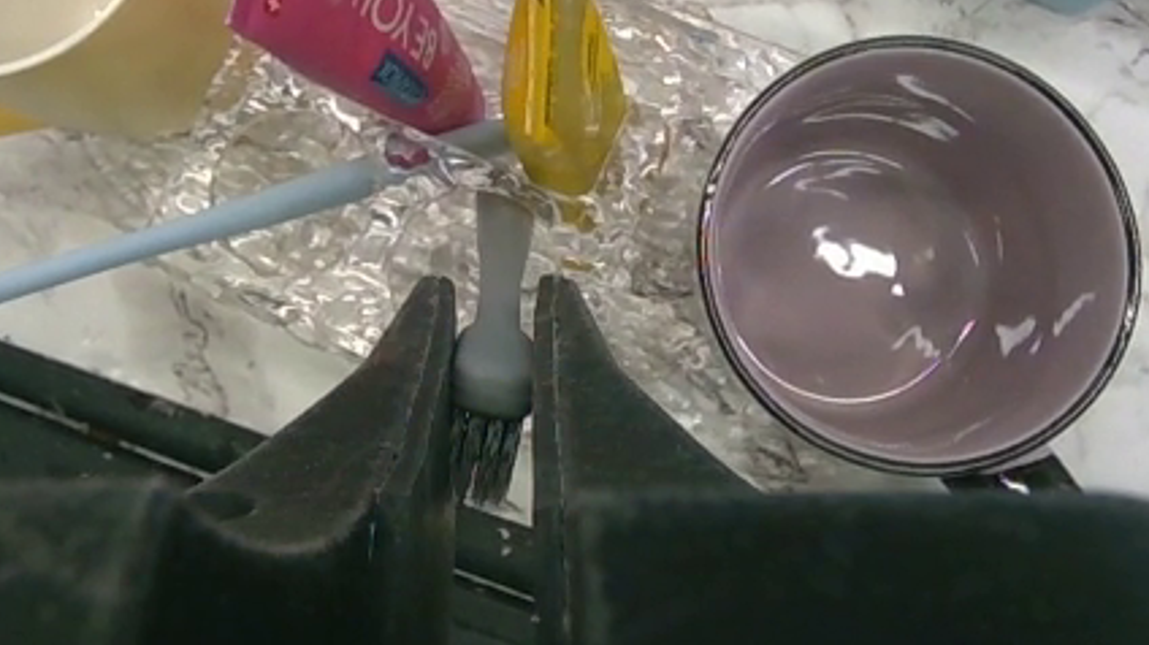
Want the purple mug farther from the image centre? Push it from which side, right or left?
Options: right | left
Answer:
left
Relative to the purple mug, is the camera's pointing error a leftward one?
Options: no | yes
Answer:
yes
